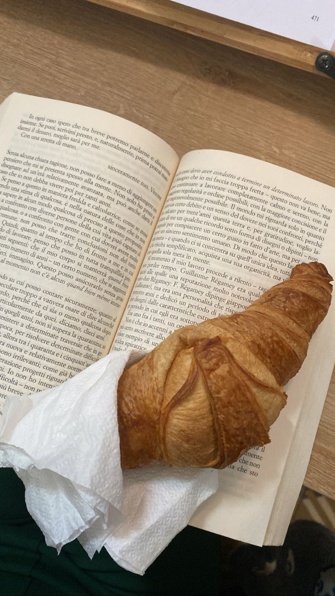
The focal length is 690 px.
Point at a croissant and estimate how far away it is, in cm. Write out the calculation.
Position in the image: (221, 378)
Opposite edges: (121, 462), (330, 280)
Apparent size = sqrt((330 - 121)^2 + (462 - 280)^2) = 277 px
Real size ≈ 14.5 cm
Distance = focal length * real size / apparent size = 690 * 14.5 / 277 = 36.1 cm
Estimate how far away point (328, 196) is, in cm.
43.6
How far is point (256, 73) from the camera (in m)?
0.469
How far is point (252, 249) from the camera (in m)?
0.426
